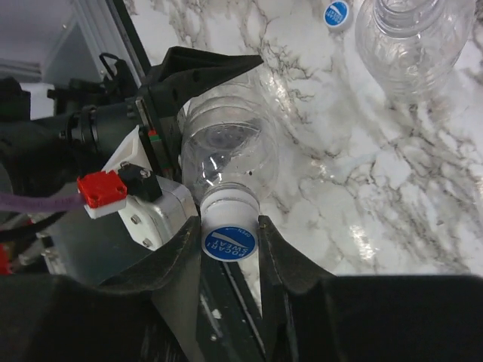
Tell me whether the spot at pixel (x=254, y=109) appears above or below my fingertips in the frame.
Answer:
above
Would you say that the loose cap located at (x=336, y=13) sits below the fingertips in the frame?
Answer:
no
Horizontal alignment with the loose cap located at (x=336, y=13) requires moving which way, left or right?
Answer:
right
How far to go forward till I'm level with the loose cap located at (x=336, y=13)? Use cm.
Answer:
27.2 cm
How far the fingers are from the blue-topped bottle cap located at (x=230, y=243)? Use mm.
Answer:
13 mm
